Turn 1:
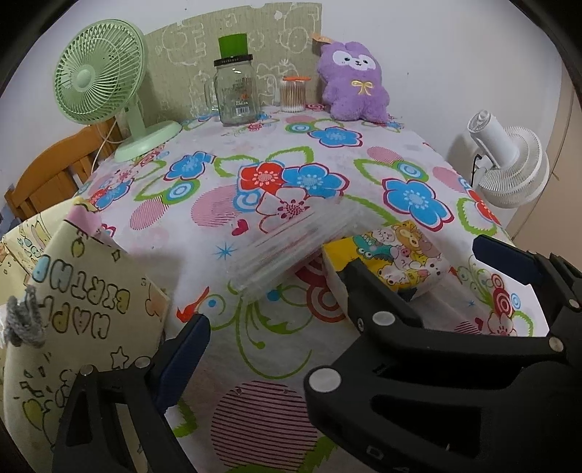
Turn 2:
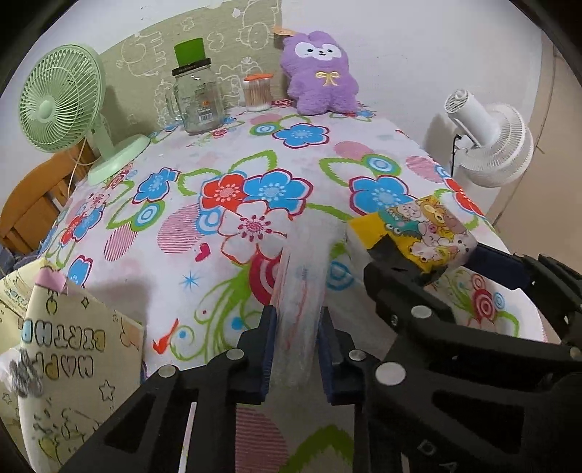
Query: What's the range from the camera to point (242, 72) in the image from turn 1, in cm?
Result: About 29.1 cm
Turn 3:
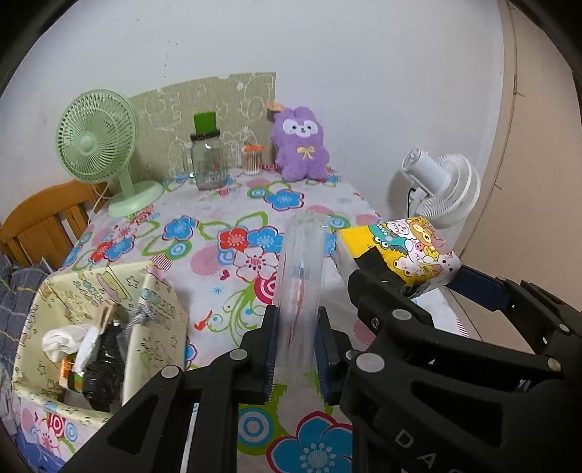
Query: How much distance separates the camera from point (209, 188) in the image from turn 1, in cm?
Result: About 22.8 cm
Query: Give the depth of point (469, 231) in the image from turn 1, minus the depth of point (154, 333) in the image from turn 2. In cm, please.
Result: 3.8 cm
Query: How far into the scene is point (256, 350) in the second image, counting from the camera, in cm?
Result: About 8.3 cm
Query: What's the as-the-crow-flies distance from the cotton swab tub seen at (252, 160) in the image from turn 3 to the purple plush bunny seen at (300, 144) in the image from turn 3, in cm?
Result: About 13.4 cm
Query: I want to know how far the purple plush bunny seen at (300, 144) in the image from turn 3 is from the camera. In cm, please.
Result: About 50.1 cm
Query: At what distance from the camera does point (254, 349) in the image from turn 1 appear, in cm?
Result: About 12.2 cm
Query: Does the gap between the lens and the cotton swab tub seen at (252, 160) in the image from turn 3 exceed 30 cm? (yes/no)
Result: Yes
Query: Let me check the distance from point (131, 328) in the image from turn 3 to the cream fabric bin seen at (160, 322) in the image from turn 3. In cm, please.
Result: About 3.7 cm
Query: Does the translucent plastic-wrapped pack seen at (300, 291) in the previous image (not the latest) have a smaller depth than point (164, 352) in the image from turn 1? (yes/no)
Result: No
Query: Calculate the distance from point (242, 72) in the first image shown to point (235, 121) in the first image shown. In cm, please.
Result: About 10.0 cm
